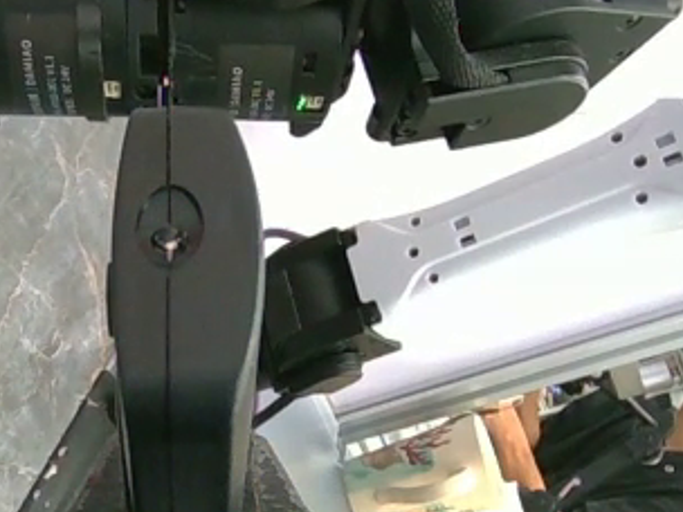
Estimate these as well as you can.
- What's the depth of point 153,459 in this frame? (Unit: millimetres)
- approximately 81 millimetres
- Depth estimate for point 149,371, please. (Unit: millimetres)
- approximately 75 millimetres
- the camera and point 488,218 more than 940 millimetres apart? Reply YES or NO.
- NO
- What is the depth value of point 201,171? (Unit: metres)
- approximately 0.08 metres
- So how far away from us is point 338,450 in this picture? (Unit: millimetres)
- approximately 917 millimetres
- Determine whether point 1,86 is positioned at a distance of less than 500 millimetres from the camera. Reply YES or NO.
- YES
